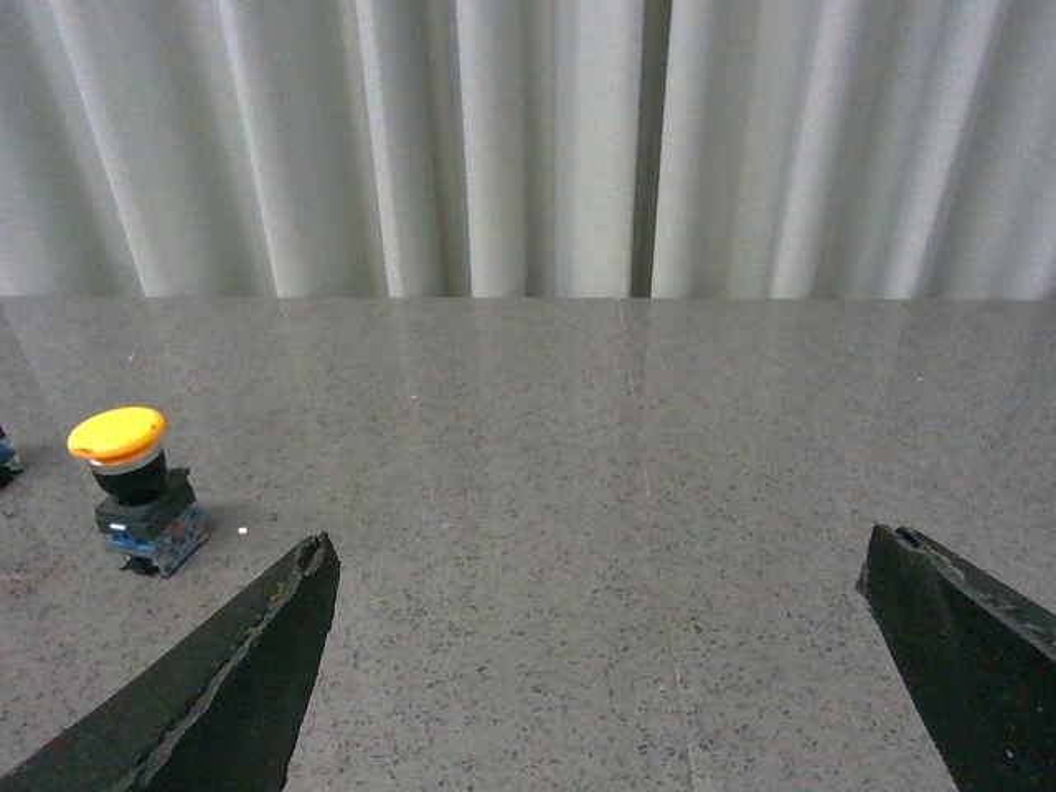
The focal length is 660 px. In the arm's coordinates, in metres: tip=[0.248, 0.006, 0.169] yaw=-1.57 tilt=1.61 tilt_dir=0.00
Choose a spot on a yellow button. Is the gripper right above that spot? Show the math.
Yellow button: at (119, 436)
Where the gripper would land: below the image
Error right in the image ≈ -0.188 m
Error up in the image ≈ 0.165 m
Image right, in the arm's axes = (cos(yaw), sin(yaw)) = (cos(-1.57), sin(-1.57)) = (0.001, -1.000)
Image up, in the arm's axes = (-sin(yaw), cos(yaw)) = (1.000, 0.001)
Move = error right · image right + error up · image up = -0.188 · (0.001, -1.000) + 0.165 · (1.000, 0.001) = (0.165, 0.188) m
New position = tip + move = (0.248, 0.006) + (0.165, 0.188) = (0.413, 0.194) m
Distance to move = √(0.165² + 0.188²) = 0.250 m
Lined up (within 0.02 m)? 0.250 ≥ 0.02, so no
